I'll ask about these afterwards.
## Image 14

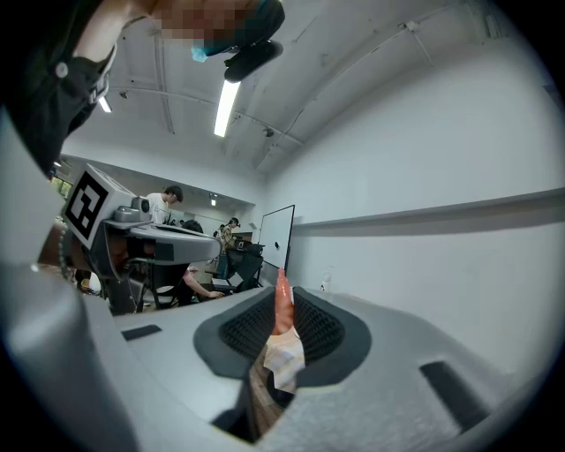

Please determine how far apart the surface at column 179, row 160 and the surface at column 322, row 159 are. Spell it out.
Three hundred thirty-seven centimetres
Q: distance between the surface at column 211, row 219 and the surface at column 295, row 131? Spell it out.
Five hundred two centimetres
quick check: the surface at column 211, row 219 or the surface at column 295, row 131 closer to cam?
The surface at column 295, row 131
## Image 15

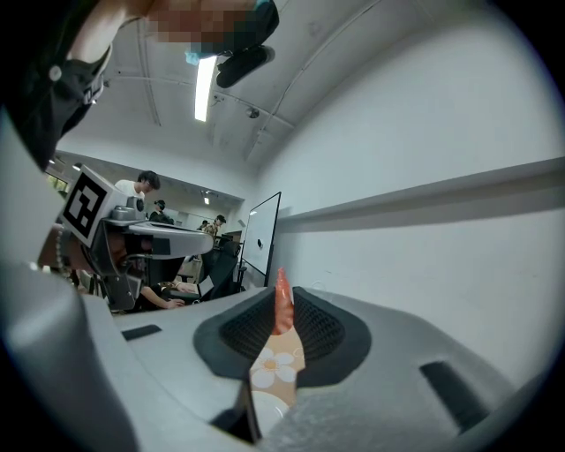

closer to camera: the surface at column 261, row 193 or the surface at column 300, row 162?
The surface at column 300, row 162
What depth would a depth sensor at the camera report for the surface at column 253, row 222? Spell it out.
Two hundred four centimetres
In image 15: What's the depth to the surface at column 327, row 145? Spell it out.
One hundred nine centimetres
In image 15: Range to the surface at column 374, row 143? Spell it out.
Sixty-eight centimetres
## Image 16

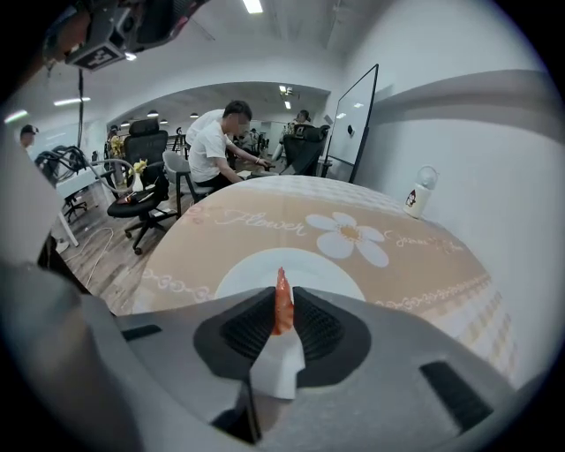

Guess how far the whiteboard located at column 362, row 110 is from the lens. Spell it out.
Eighty-two centimetres
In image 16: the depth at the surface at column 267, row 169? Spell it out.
One hundred forty-seven centimetres
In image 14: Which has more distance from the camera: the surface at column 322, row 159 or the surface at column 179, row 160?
The surface at column 179, row 160
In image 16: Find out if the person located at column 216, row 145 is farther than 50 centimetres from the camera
Yes
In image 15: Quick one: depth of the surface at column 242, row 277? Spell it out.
One hundred eighty-one centimetres
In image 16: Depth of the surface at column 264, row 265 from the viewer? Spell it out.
Fifteen centimetres
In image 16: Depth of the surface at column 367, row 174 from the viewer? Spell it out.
One hundred twenty-nine centimetres
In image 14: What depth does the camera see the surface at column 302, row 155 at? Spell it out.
Two hundred seventeen centimetres
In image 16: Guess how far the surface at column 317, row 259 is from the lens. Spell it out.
Seventeen centimetres
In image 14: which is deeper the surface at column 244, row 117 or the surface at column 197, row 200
The surface at column 197, row 200
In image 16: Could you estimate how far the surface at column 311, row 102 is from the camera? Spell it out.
Three hundred ninety-two centimetres
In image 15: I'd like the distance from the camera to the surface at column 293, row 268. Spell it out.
One hundred forty-three centimetres
